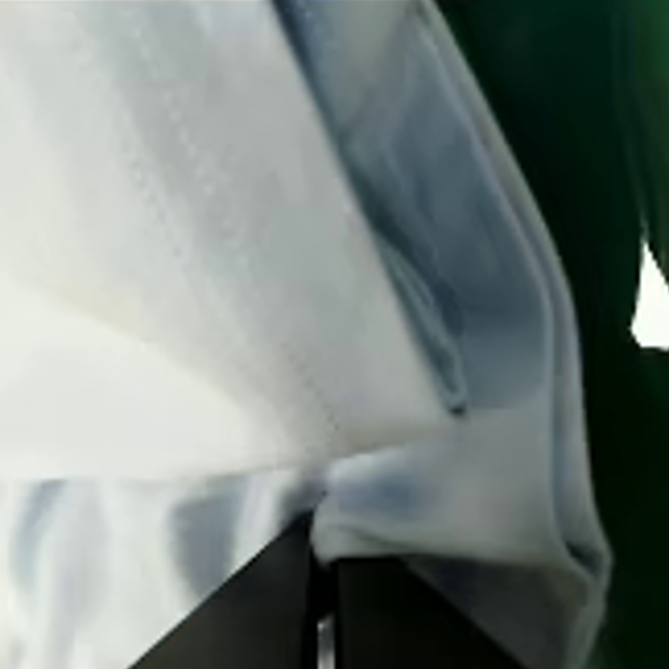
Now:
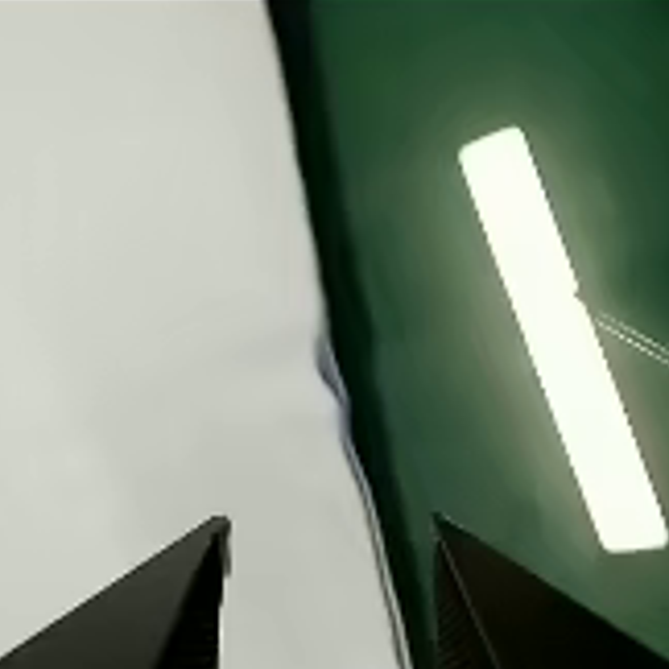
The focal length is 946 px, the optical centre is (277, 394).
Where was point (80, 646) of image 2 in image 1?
on the gripper
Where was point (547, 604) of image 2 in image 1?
on the gripper
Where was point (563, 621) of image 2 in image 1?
on the gripper
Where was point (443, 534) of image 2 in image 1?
on the gripper
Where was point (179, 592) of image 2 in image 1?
on the gripper
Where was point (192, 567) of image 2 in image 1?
on the gripper
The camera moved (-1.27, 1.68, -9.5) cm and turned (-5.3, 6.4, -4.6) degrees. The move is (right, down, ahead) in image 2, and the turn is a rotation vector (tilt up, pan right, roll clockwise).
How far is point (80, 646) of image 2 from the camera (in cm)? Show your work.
In image 1: it moves with the camera, so can't triangulate
Estimated depth ≈ 11.5 cm
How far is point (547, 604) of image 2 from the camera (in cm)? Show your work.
In image 1: it moves with the camera, so can't triangulate
Estimated depth ≈ 12.6 cm
